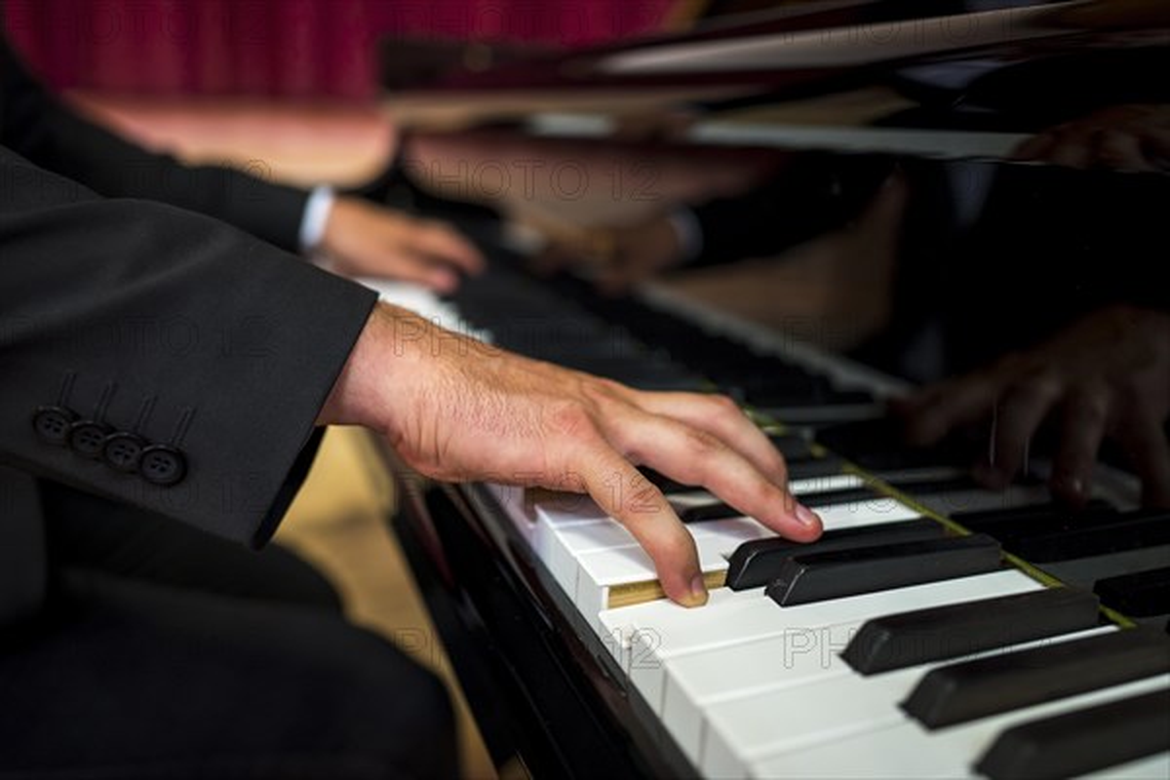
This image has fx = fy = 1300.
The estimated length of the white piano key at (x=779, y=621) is 13 cm.
